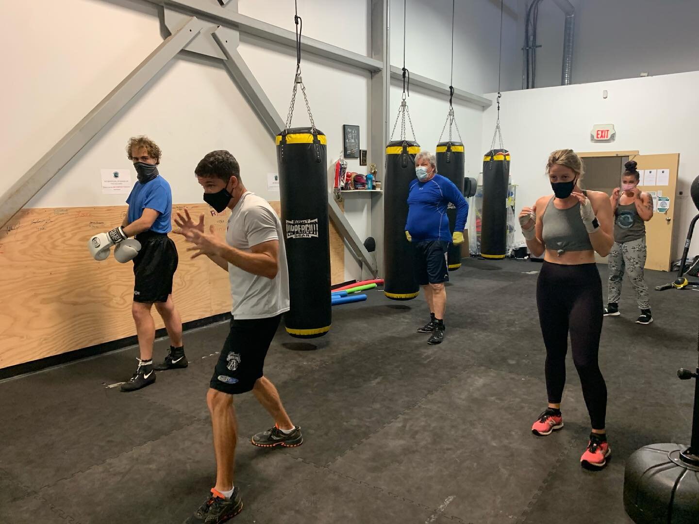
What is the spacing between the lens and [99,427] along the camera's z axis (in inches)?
109

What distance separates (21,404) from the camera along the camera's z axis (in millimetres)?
3070

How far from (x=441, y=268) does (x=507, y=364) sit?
971 mm

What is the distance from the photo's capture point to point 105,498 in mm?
2131

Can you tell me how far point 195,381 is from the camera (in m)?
3.39

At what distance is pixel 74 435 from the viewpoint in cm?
268

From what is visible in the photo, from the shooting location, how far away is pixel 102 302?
3.91 metres

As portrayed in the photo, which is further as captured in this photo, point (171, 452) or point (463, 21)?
point (463, 21)

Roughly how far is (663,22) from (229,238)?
989 centimetres

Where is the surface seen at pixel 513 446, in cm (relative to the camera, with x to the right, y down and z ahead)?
(85, 96, 249)

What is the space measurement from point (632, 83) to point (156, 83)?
23.5ft

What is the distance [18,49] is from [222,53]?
172 cm

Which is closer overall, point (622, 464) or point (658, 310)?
point (622, 464)

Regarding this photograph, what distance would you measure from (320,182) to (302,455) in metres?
2.24

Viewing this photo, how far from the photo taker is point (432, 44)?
7746 mm

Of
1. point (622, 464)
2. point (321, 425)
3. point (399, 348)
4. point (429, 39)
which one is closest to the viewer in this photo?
point (622, 464)

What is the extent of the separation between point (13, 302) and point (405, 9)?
248 inches

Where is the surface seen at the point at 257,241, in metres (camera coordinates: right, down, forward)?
(-0.38, -0.08, 1.95)

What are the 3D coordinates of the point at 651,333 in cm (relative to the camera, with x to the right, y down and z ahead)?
(272, 64, 430)

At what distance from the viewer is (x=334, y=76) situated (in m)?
5.90

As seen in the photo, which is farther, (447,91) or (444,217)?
(447,91)

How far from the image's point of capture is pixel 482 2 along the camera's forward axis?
9000mm

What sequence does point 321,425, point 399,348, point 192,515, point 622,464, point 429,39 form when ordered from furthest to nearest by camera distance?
point 429,39, point 399,348, point 321,425, point 622,464, point 192,515
